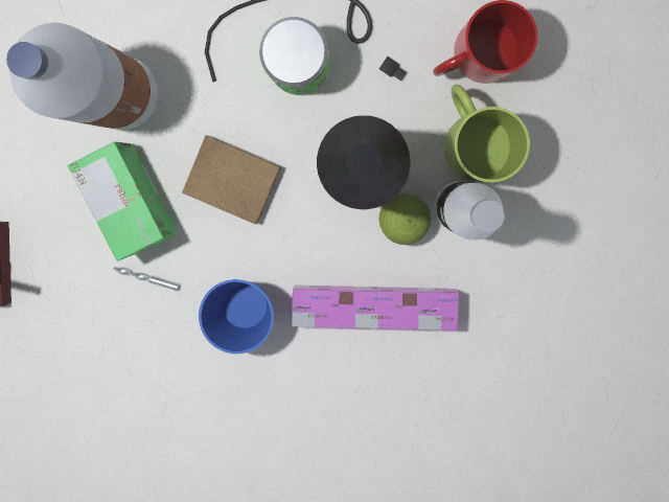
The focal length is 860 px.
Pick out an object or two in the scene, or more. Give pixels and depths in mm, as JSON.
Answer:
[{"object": "box", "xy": [375, 307], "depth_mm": 1017}, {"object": "bottle", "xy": [81, 78], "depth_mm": 786}]

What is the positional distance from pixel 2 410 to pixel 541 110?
758mm

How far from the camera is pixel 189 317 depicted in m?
1.063

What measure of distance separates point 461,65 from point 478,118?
69mm

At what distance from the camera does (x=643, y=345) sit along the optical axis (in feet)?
3.460

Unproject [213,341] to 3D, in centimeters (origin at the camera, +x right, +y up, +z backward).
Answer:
(-13.8, -10.3, -98.5)

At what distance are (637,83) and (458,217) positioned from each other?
1.051 feet

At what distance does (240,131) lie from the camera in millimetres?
1041

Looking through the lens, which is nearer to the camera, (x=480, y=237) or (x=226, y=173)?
(x=480, y=237)

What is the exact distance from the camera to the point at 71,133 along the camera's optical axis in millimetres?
1045

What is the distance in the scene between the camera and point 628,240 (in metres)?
1.043

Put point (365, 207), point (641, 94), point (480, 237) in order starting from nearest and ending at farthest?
point (365, 207) < point (480, 237) < point (641, 94)

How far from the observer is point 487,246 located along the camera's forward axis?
1047mm

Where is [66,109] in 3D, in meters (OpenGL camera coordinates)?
(-0.248, 0.131, -0.801)

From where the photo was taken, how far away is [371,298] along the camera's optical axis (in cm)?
101.6

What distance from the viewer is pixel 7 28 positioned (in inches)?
40.75

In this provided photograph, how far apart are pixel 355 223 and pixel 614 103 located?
0.339 metres

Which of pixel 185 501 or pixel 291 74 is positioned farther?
pixel 185 501
